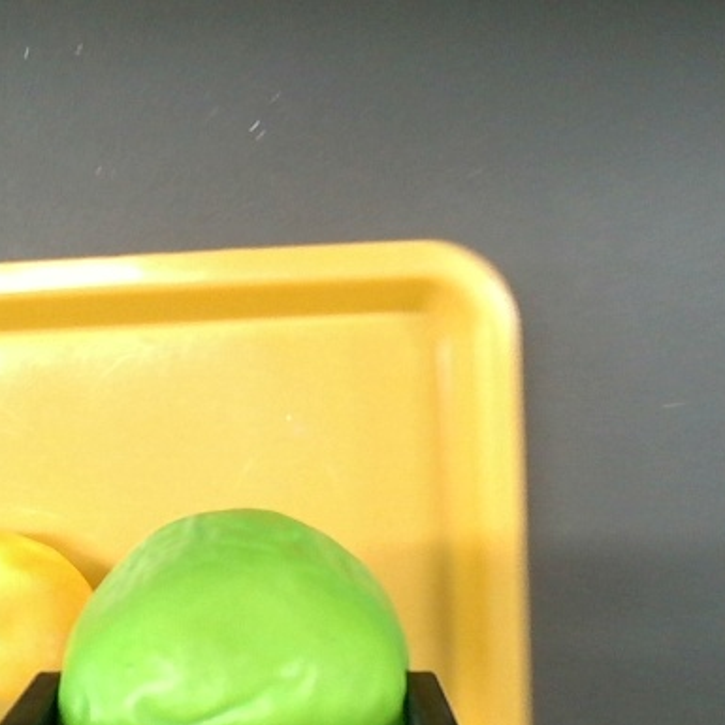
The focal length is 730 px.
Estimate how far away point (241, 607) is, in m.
0.13
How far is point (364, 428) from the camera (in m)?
0.31
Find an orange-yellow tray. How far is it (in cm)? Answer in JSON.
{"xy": [68, 403], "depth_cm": 31.6}
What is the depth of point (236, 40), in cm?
30.9
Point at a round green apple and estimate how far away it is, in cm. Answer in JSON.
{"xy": [232, 692], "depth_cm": 12.2}
